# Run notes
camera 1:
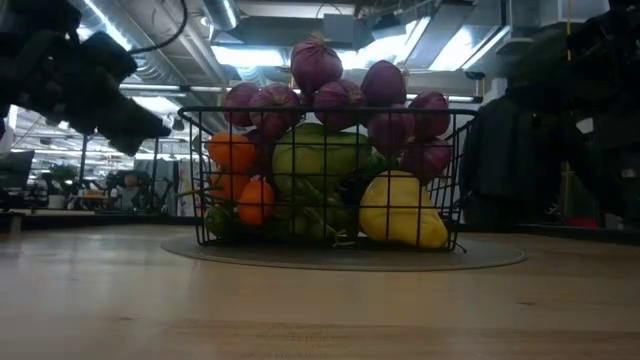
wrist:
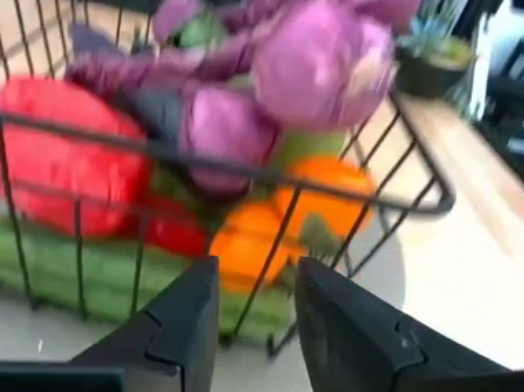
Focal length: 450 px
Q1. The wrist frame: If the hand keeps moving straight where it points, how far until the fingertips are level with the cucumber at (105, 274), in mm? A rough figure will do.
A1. 95

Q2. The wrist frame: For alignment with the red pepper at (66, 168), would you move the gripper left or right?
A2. left

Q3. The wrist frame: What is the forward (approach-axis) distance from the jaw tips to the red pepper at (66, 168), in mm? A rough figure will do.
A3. 99

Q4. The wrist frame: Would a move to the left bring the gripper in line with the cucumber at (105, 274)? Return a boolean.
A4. True

